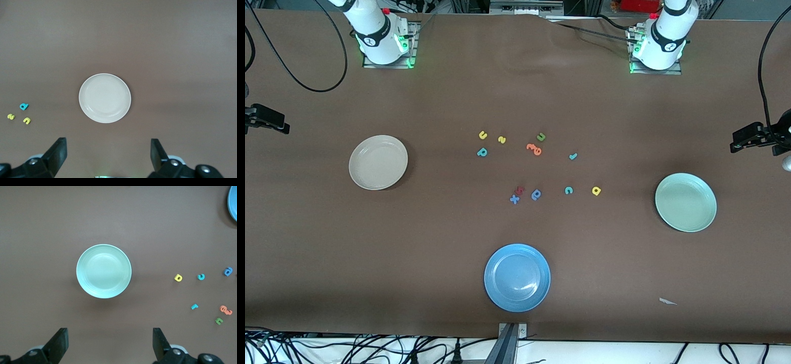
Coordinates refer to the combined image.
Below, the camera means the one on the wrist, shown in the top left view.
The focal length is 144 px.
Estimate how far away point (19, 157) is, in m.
0.667
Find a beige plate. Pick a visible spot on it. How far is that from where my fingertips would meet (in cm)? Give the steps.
Where the fingertips would meet: at (110, 141), depth ≈ 16.4 cm
Beige plate: at (105, 98), depth ≈ 56.4 cm
Forward = object depth - fingertip depth = 56.4 - 16.4 = 40.0 cm
Right of the fingertips ≈ -4.4 cm
Down from the fingertips ≈ -2.5 cm
Total distance = √(forward² + right² + down²) = √(40.0² + (-4.4)² + (-2.5)²) = 40.3 cm
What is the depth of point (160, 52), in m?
0.513
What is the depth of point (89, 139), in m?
0.623
